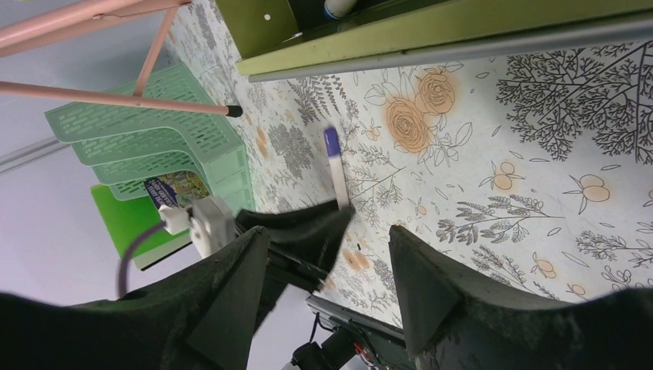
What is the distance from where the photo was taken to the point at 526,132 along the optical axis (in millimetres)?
171

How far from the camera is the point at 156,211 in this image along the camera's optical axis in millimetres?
787

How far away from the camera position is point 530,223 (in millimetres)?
198

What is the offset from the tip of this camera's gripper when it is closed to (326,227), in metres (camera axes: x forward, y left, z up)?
(0.211, 0.002, -0.024)

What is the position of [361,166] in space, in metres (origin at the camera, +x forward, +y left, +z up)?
(0.327, -0.031, 0.021)

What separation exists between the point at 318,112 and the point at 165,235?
0.591 metres

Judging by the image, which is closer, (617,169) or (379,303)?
(617,169)

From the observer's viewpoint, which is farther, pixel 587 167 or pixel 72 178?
pixel 72 178

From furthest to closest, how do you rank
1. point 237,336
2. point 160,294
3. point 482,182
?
point 482,182 > point 237,336 > point 160,294

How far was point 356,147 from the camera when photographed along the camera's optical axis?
1.037 ft

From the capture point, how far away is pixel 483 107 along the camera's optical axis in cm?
18.4

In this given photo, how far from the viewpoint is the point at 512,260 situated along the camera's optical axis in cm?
22.6

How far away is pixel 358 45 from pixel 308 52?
3.9cm

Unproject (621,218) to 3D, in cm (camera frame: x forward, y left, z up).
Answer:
(15.4, -13.7, -1.4)

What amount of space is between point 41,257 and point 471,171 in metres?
1.008

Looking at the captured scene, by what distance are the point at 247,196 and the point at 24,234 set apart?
55.1 centimetres

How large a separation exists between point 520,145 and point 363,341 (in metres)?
0.574

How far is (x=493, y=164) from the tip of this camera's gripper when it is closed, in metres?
0.115

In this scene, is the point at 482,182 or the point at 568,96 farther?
the point at 482,182

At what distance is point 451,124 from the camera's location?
0.685ft

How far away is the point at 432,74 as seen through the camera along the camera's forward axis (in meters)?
0.201

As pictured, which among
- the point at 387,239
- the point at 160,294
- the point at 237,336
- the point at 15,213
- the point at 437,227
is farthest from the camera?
the point at 15,213

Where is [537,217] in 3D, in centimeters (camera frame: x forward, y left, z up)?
(19.2, -12.1, -1.7)

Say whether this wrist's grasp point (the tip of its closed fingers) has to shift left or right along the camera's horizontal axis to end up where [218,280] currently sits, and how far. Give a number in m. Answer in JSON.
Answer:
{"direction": "left", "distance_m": 0.028}

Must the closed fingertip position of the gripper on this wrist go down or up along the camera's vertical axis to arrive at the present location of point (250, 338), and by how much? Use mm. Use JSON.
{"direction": "down", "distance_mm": 36}

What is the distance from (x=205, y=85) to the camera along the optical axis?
674mm

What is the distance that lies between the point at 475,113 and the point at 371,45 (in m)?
0.096
